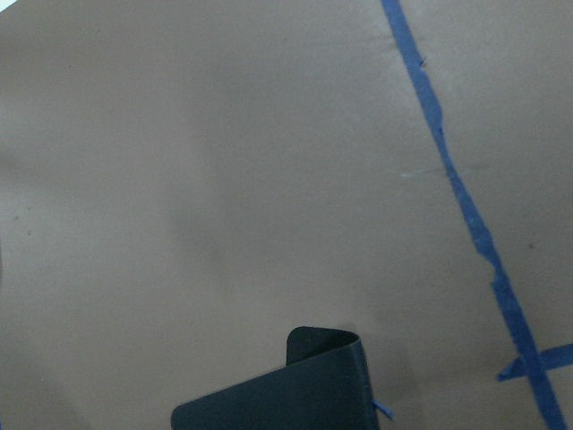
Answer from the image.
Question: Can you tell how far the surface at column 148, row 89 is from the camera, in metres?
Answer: 0.321 metres

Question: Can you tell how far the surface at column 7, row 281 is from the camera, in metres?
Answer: 0.351 metres

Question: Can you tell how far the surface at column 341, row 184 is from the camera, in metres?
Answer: 0.262 metres

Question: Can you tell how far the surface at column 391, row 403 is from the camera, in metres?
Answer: 0.240 metres

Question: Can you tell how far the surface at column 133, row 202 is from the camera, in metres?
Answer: 0.315 metres

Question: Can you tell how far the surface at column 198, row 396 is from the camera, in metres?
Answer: 0.281 metres

